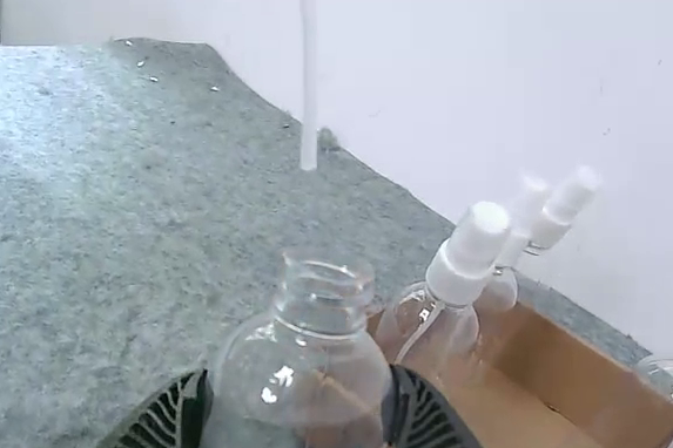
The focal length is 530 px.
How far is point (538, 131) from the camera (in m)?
0.43
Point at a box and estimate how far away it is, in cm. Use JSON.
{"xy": [547, 385], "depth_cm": 32.2}
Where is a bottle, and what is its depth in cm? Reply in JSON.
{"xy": [300, 380], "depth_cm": 11.3}
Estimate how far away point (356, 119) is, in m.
0.54
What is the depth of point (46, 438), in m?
0.23
